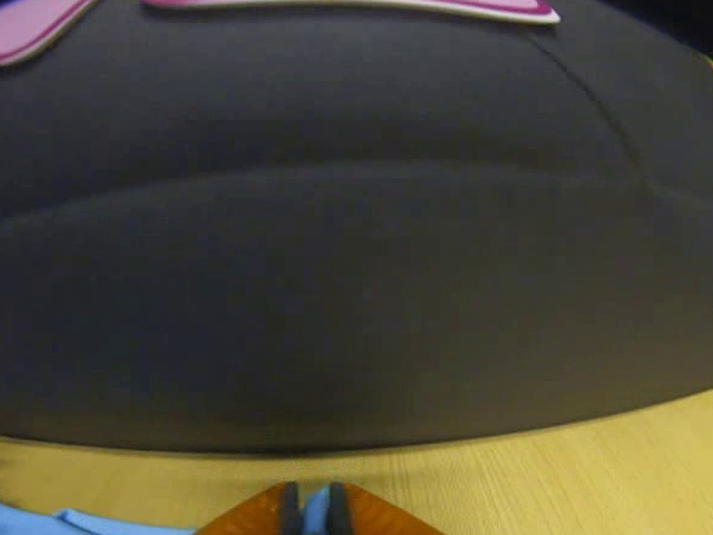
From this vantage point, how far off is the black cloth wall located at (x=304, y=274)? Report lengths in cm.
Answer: ~17.1 centimeters.
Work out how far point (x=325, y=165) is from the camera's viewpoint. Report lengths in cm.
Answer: ~14.6 centimeters.
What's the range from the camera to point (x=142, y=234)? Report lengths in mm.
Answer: ~148 millimeters.
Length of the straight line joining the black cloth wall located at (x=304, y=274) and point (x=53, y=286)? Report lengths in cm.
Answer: ~14.3 centimeters.
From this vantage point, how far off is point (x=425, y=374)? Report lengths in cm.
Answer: ~21.5 centimeters.
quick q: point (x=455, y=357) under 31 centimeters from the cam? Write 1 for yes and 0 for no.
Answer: 1
